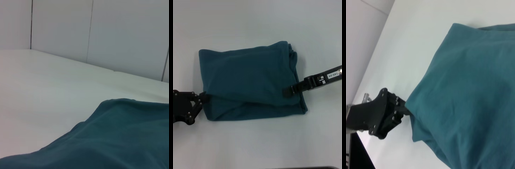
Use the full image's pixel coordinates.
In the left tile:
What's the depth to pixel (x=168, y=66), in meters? 0.842 meters
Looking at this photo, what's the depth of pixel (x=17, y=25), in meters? 1.138 meters
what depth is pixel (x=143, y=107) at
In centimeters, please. 36.8 centimeters
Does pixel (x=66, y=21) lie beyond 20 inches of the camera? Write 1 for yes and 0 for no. 1
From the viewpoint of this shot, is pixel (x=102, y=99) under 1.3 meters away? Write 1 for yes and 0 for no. 1
